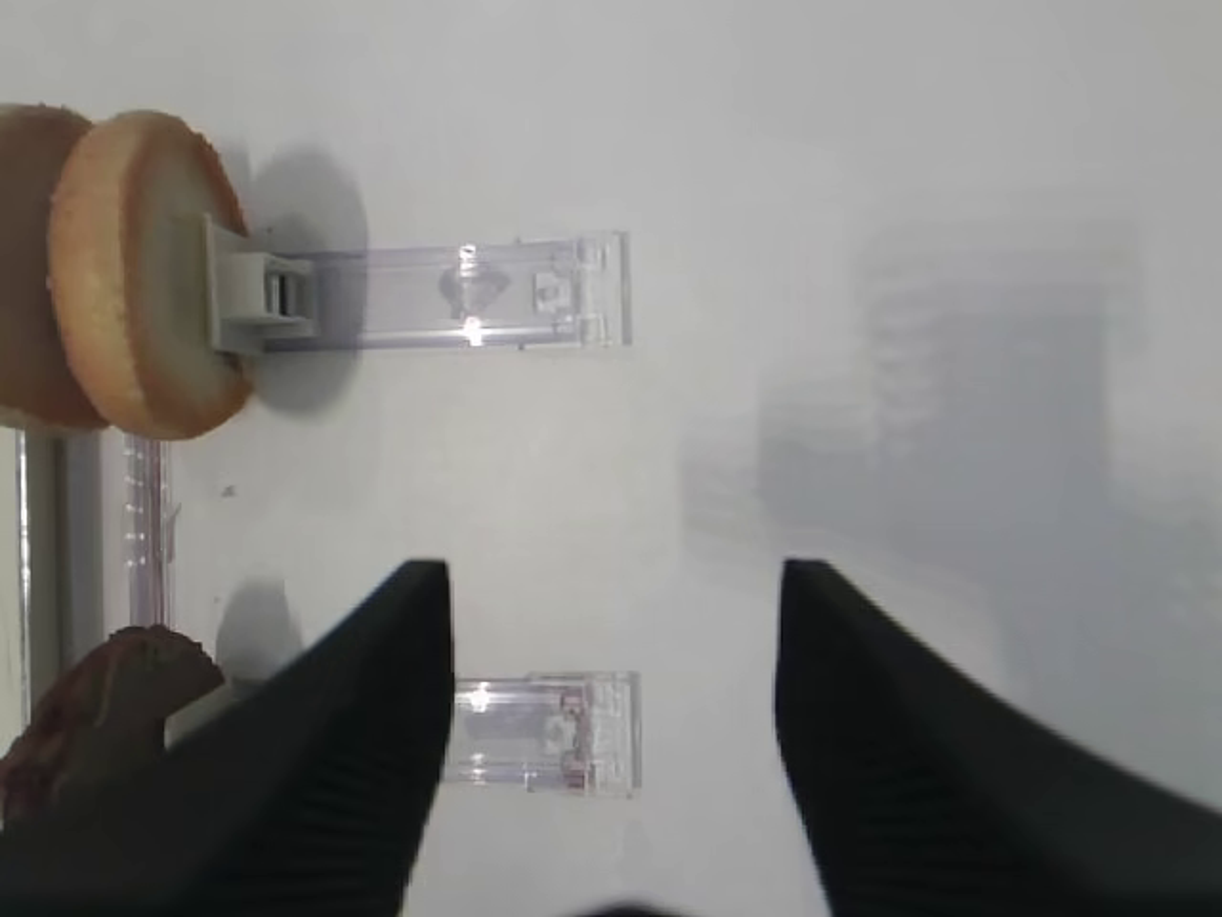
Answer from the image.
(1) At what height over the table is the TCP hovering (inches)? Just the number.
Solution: 7.4
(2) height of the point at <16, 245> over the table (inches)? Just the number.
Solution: 3.2
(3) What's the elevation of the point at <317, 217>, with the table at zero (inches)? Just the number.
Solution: 0.0
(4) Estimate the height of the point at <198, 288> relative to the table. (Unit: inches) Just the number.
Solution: 2.1
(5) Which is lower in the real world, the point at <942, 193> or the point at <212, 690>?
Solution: point at <942, 193>
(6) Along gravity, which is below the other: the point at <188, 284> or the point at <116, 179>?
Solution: point at <188, 284>
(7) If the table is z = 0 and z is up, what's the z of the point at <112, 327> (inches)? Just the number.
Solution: 3.6
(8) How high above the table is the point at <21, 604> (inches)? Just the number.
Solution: 0.9
